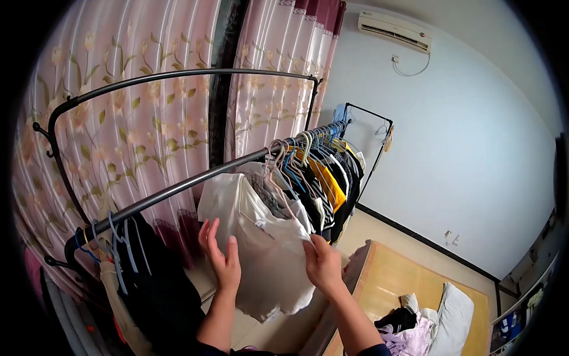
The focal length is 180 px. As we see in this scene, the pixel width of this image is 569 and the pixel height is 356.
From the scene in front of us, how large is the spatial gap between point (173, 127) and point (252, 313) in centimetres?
91.8

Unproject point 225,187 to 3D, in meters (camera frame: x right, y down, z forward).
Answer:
(-0.165, 0.020, 0.451)

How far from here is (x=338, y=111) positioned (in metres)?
1.873

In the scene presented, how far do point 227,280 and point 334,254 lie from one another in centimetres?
21.1

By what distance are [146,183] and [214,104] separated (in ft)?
2.086

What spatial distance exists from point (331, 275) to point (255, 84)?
3.436 feet

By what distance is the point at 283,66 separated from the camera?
3.786ft

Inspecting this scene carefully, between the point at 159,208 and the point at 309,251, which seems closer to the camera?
the point at 309,251

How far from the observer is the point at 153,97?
506mm

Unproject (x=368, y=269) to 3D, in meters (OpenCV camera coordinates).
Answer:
(0.523, 0.602, 1.028)

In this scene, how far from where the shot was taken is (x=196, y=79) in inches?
26.55

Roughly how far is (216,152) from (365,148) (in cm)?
158.8

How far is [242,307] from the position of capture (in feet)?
2.124

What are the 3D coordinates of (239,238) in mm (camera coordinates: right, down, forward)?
(-140, 166, 480)

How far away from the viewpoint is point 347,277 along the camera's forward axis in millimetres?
1108

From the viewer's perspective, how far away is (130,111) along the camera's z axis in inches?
20.16

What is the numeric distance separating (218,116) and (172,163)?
0.421 meters

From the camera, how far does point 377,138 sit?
177.9 cm

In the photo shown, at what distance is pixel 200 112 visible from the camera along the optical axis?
2.555ft
